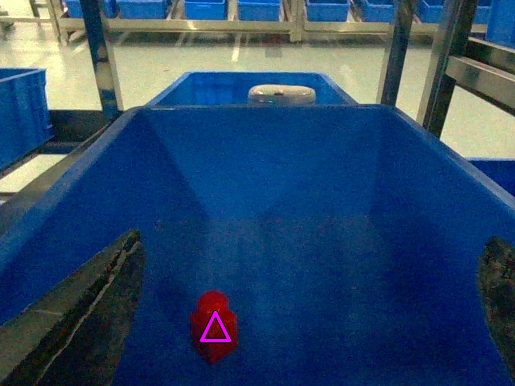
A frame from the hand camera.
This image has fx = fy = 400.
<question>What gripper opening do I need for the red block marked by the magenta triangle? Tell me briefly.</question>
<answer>Approximately 4.5 centimeters.</answer>
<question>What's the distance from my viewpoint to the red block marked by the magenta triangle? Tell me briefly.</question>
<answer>Roughly 34.1 centimeters.</answer>
